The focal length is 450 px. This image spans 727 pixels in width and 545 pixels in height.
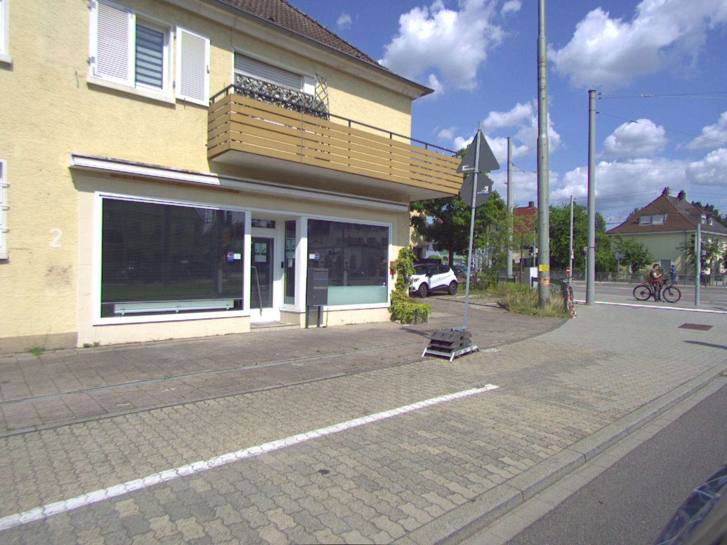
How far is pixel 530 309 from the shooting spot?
14.9 meters

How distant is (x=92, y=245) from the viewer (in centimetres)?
747

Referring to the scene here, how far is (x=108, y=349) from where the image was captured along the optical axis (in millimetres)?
7265

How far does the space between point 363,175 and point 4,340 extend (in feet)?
24.3

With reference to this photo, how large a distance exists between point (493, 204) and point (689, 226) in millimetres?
41264

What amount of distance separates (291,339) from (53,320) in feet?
13.0

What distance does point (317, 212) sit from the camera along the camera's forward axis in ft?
35.0

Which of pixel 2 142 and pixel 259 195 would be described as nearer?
pixel 2 142

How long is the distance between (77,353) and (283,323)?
4.24 metres

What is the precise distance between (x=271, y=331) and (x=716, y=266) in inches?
2578

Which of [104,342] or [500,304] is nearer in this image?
[104,342]

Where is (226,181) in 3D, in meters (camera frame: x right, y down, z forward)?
(-2.70, -1.73, 8.80)

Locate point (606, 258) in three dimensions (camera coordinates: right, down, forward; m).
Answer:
(29.73, -1.64, 56.37)

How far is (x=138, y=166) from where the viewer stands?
7695 millimetres

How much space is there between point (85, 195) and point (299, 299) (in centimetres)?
479

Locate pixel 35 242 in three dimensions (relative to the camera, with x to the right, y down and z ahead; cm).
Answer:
(-520, -45, 694)

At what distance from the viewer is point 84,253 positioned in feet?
24.3

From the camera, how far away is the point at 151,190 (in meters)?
8.12

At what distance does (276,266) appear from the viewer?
1074 centimetres

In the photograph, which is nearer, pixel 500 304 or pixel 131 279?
pixel 131 279

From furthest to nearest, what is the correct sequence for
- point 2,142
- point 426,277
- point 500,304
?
point 426,277 > point 500,304 > point 2,142

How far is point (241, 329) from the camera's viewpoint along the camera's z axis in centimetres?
940

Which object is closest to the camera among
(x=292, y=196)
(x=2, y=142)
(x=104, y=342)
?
(x=2, y=142)
